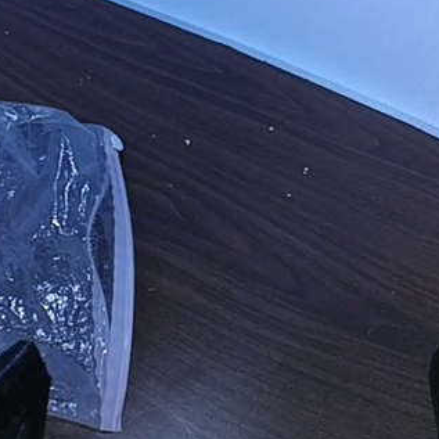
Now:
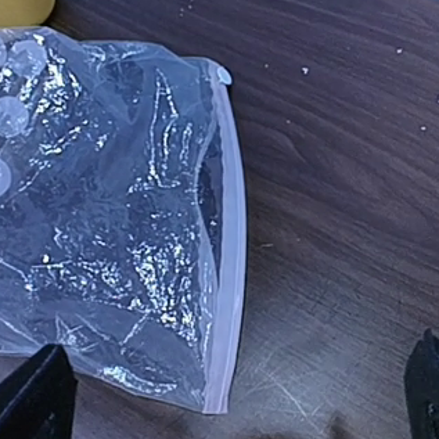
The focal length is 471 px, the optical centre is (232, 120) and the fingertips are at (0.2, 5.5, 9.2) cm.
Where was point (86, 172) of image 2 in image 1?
out of view
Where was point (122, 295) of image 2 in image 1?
[28, 325]
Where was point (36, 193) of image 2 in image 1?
out of view
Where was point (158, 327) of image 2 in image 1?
[59, 353]
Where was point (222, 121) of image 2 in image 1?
[114, 181]
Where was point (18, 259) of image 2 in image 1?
out of view
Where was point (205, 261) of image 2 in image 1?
[98, 298]
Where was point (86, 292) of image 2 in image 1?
out of view
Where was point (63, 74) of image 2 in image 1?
out of view
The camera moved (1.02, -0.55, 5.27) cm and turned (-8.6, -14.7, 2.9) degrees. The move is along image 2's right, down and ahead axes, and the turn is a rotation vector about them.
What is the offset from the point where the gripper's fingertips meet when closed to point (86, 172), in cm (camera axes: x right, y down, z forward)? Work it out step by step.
In image 1: out of view, so can't triangulate
Depth by eye ~ 27.6 cm
Right of the camera ~ -8.9 cm
Down from the camera ~ 3.2 cm
Offset = (right, down, depth) - fingertips = (-8.9, 3.2, 27.6) - (0.2, 5.5, 9.2) = (-9.1, -2.3, 18.4) cm
Between the fingers? no
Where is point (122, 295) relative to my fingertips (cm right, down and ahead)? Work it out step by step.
In image 1: (28, 325)
Lens distortion: too large to triangulate
Depth by eye ~ 24.6 cm
Right of the camera ~ -6.2 cm
Down from the camera ~ 9.8 cm
Offset = (right, down, depth) - fingertips = (-6.2, 9.8, 24.6) - (0.2, 5.5, 9.2) = (-6.4, 4.3, 15.4) cm
Between the fingers? no
